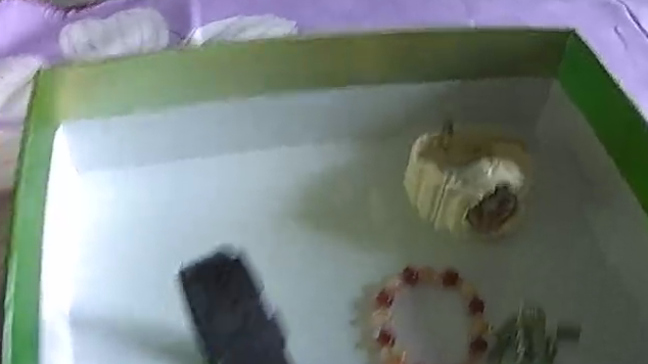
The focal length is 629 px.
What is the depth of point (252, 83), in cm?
29.4
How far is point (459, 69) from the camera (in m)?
0.315
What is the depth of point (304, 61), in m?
0.290
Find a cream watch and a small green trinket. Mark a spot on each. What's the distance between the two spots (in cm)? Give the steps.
Cream watch: pixel (471, 181), depth ≈ 28.1 cm
Small green trinket: pixel (528, 339), depth ≈ 26.8 cm
Difference in the image plane ≈ 7.5 cm
Depth difference = 28.1 − 26.8 = 1.3 cm
Distance = √(difference in the image plane² + depth difference²) = √(7.5² + 1.3²) = 7.6 cm
